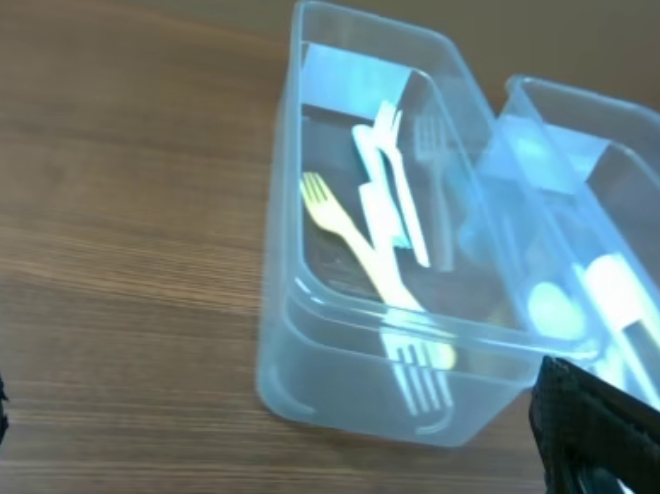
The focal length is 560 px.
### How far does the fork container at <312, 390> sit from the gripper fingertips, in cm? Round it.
16 centimeters

